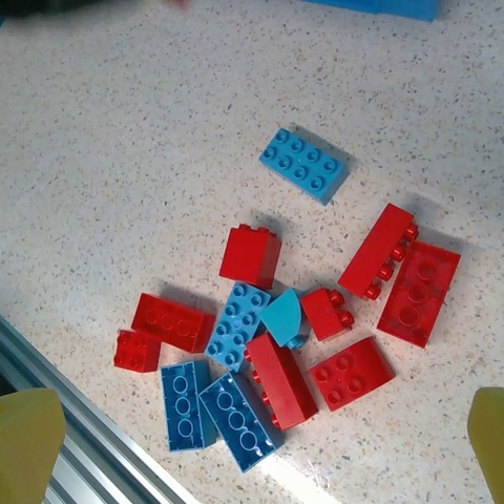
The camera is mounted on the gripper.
Between the light blue brick near (284, 320) and the eight-stud blue brick near (291, 156), the object the gripper's fingertips would have to travel farther to reach is the eight-stud blue brick.
The correct sideways move for the gripper to avoid the lt-blue brick near (239, 415) is to the right.
For the lt-blue brick near (239, 415) versus the light blue brick near (284, 320) in the camera frame, the vertical direction is down.
